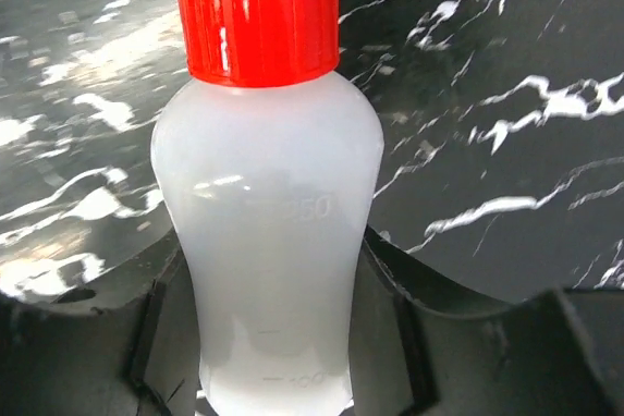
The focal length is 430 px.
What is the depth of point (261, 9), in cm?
7.8
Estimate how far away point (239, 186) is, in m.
0.086
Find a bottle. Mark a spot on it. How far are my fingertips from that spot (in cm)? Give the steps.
Where the fingertips would meet: pixel (274, 215), depth: about 14.9 cm
Bottle: pixel (267, 144), depth: about 8.4 cm
Ahead = object depth - fingertip depth = 8.4 - 14.9 = -6.5 cm
Right of the fingertips: about -0.1 cm
Down from the fingertips: about -2.2 cm
Straight-line distance = sqrt(ahead^2 + right^2 + down^2) = sqrt((-6.5)^2 + (-0.1)^2 + (-2.2)^2) = 6.9 cm
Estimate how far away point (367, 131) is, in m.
0.093
